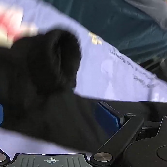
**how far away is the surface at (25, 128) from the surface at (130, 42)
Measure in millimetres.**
678 millimetres

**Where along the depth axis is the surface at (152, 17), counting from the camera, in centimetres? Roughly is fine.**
65 centimetres

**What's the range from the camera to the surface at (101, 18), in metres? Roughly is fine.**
0.73 metres

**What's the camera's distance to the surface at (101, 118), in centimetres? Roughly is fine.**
13 centimetres

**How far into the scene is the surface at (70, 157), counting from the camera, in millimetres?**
67 millimetres

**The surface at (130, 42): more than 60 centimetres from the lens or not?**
Yep

